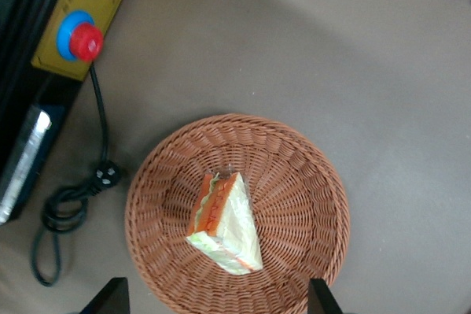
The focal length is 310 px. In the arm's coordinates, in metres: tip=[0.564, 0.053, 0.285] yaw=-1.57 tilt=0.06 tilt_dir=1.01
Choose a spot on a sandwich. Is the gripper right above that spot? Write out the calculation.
Sandwich: pixel (226, 223)
Going straight down, the gripper lands at: (241, 204)
Offset right in the image ≈ -0.014 m
Offset up in the image ≈ -0.013 m
Image right, in the arm's axes = (cos(yaw), sin(yaw)) = (cos(-1.57), sin(-1.57)) = (0.001, -1.000)
Image up, in the arm's axes = (-sin(yaw), cos(yaw)) = (1.000, 0.001)
Move = offset right · image right + offset up · image up = -0.014 · (0.001, -1.000) + (-0.013) · (1.000, 0.001) = (-0.013, 0.014) m
Goal = tip + move = (0.564, 0.053) + (-0.013, 0.014) = (0.551, 0.067) m
Length of the move = √((-0.013)² + 0.014²) = 0.019 m
Lined up (within 0.02 m)? 0.019 < 0.02, so yes
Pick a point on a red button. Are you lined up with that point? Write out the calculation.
Red button: pixel (82, 41)
Going straight down, the gripper lands at: (241, 204)
Offset right in the image ≈ -0.178 m
Offset up in the image ≈ 0.190 m
Image right, in the arm's axes = (cos(yaw), sin(yaw)) = (cos(-1.57), sin(-1.57)) = (0.001, -1.000)
Image up, in the arm's axes = (-sin(yaw), cos(yaw)) = (1.000, 0.001)
Move = offset right · image right + offset up · image up = -0.178 · (0.001, -1.000) + 0.190 · (1.000, 0.001) = (0.190, 0.178) m
Goal = tip + move = (0.564, 0.053) + (0.190, 0.178) = (0.754, 0.231) m
Length of the move = √(0.190² + 0.178²) = 0.260 m
Lined up (within 0.02 m)? 0.260 ≥ 0.02, so no
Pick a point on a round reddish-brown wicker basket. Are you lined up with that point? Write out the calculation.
Round reddish-brown wicker basket: pixel (304, 166)
Going straight down, the gripper lands at: (241, 204)
Offset right in the image ≈ 0.080 m
Offset up in the image ≈ 0.044 m
Image right, in the arm's axes = (cos(yaw), sin(yaw)) = (cos(-1.57), sin(-1.57)) = (0.001, -1.000)
Image up, in the arm's axes = (-sin(yaw), cos(yaw)) = (1.000, 0.001)
Move = offset right · image right + offset up · image up = 0.080 · (0.001, -1.000) + 0.044 · (1.000, 0.001) = (0.044, -0.080) m
Goal = tip + move = (0.564, 0.053) + (0.044, -0.080) = (0.608, -0.027) m
Length of the move = √(0.044² + (-0.080)²) = 0.091 m
Lined up (within 0.02 m)? 0.091 ≥ 0.02, so no
